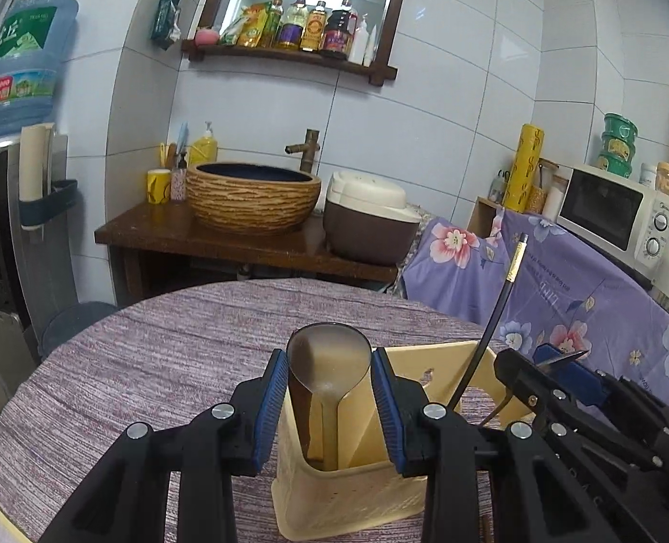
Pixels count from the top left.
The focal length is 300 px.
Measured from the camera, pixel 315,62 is 82.4 cm away.
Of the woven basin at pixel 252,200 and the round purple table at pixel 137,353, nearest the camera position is the round purple table.
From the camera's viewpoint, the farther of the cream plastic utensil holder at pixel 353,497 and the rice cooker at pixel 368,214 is the rice cooker.
